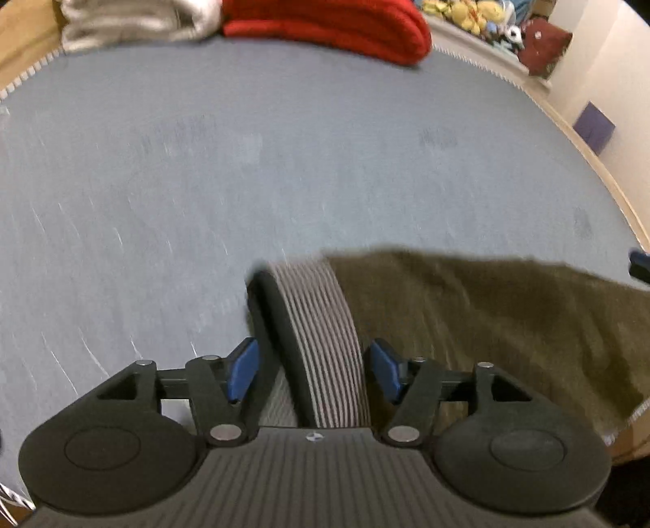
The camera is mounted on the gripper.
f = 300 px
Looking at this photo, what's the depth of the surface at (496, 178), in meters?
That's 0.466 m.
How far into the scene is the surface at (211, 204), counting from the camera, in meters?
I'd estimate 0.296 m.
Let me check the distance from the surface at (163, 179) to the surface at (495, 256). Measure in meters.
About 0.427 m, straight-line.
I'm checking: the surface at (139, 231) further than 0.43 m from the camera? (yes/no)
No.
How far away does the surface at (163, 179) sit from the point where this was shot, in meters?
It's roughly 0.302 m from the lens.
